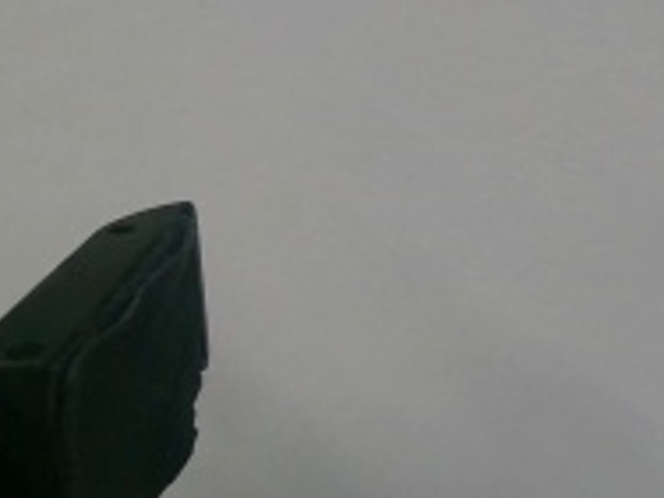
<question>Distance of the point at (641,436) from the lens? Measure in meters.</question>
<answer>0.165</answer>
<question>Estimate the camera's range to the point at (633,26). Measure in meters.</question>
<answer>0.288</answer>
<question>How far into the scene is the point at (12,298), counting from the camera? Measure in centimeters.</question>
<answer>16.3</answer>
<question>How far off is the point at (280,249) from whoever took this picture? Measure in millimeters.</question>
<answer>183</answer>
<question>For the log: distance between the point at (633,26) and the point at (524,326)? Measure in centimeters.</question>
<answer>16.8</answer>
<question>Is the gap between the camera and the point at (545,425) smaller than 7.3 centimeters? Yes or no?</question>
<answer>No</answer>
